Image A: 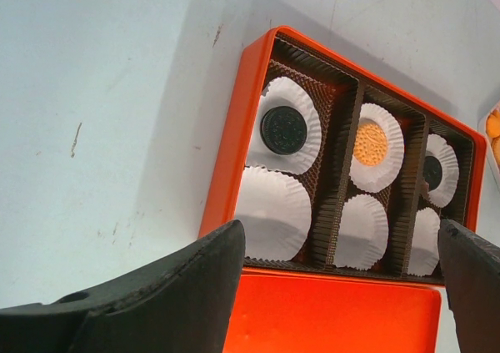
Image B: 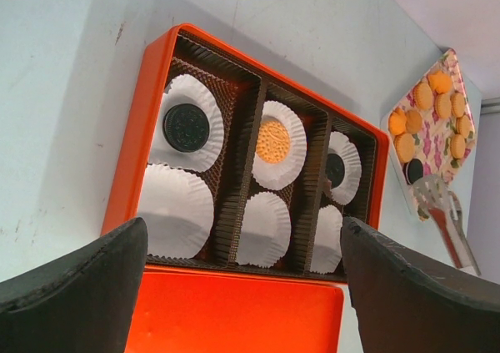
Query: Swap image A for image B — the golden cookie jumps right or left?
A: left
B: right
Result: A: left
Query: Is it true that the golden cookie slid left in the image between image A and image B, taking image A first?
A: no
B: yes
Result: B: yes
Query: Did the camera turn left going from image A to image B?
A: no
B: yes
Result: A: no
